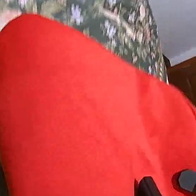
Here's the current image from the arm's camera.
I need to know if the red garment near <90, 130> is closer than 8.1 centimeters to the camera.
no
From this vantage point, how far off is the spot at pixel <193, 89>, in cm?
209.3
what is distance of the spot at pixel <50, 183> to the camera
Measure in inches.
3.5
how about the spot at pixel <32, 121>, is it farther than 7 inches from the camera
no
